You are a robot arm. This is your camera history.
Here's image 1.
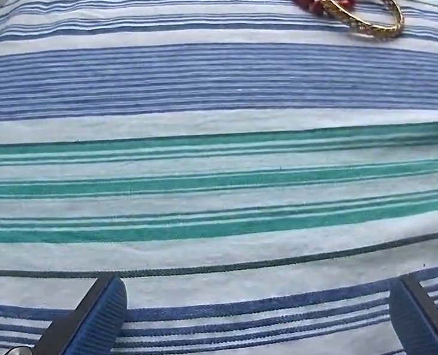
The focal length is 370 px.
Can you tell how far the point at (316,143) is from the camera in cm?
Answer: About 15.9 cm.
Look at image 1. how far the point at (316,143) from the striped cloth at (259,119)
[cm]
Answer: About 2.8 cm.
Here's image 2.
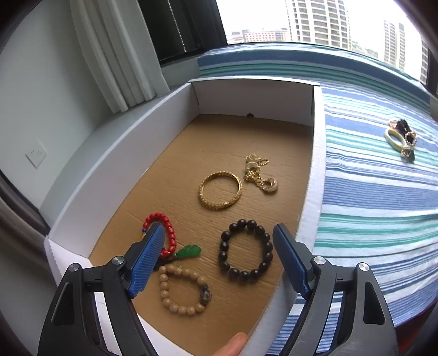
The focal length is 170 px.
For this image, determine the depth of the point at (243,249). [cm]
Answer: About 19.3 cm.
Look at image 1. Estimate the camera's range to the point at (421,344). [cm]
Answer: About 8.2 cm.
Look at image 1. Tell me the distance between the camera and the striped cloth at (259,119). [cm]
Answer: About 16.5 cm.
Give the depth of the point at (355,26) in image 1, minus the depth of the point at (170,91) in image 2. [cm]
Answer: -42.7 cm.
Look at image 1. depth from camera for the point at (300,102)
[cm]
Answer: About 17.3 cm.
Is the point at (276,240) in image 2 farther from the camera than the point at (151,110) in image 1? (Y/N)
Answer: N.
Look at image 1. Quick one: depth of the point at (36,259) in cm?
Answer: About 12.6 cm.
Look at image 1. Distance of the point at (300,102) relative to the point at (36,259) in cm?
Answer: About 13.5 cm.
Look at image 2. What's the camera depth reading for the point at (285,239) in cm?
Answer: About 9.3 cm.
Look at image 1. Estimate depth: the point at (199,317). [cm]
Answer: About 11.8 cm.
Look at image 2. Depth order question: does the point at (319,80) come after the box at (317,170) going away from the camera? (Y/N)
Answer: Y.
